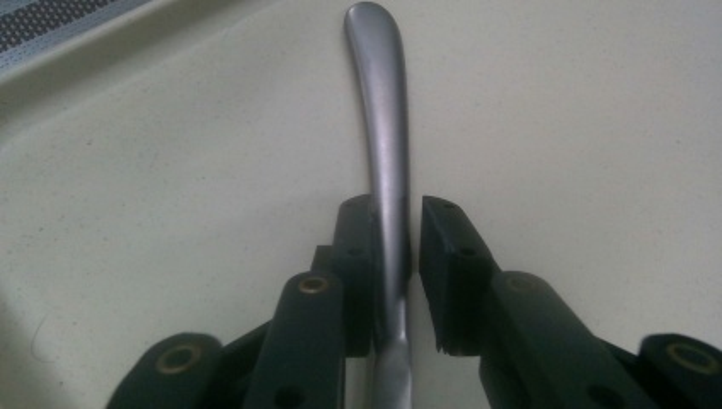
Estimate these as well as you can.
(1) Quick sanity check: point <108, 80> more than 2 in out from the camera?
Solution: Yes
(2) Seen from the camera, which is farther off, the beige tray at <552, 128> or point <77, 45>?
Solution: The beige tray at <552, 128>
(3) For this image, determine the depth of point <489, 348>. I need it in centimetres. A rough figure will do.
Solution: 7 cm
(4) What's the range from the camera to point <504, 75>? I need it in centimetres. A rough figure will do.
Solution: 13 cm
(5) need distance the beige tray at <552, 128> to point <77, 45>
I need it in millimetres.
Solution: 150 mm
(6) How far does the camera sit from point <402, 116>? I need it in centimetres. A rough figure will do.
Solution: 11 cm
